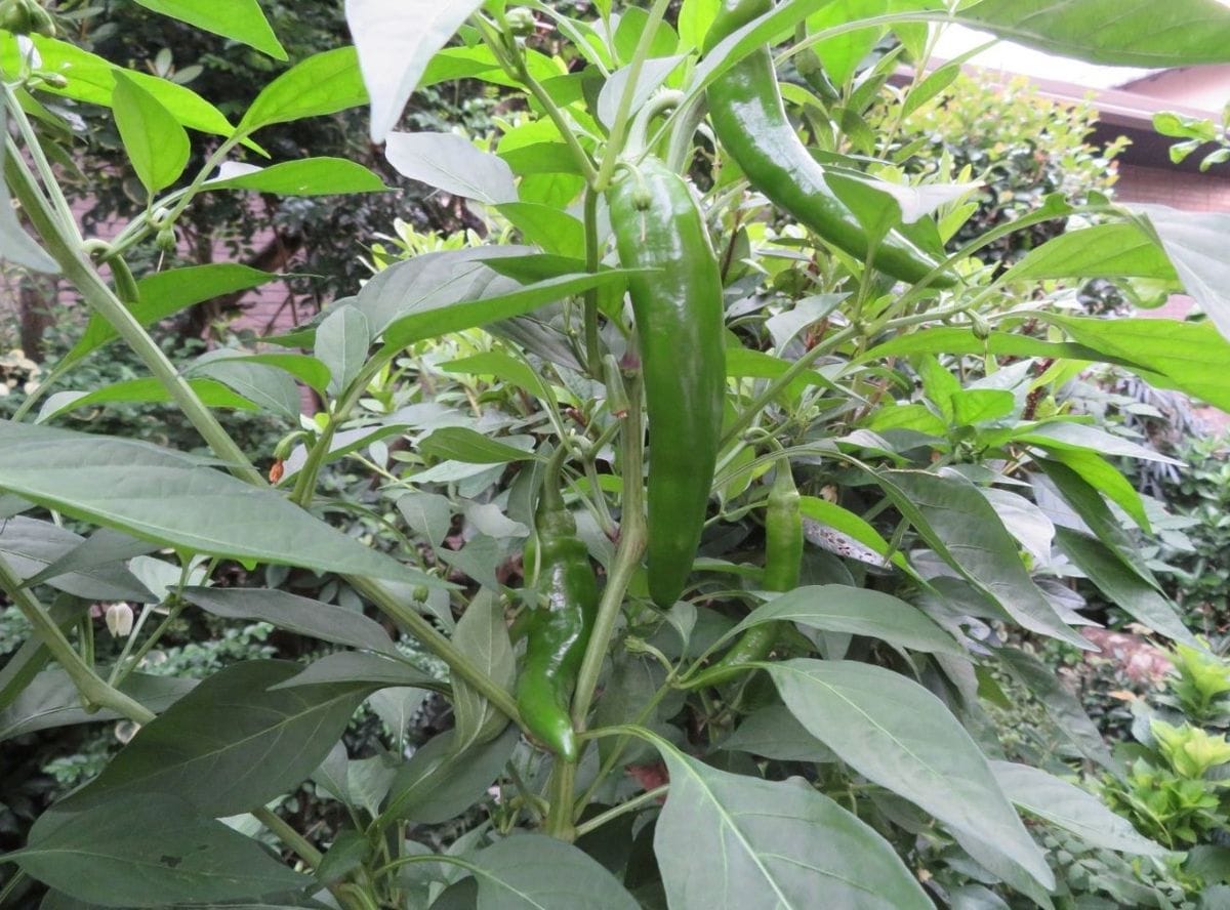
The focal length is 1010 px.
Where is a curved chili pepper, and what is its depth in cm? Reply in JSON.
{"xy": [674, 361], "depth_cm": 29.9}
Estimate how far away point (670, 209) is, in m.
0.290
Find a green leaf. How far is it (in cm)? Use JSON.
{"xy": [229, 742], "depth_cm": 32.1}
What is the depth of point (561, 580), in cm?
36.4
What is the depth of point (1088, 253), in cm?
30.0
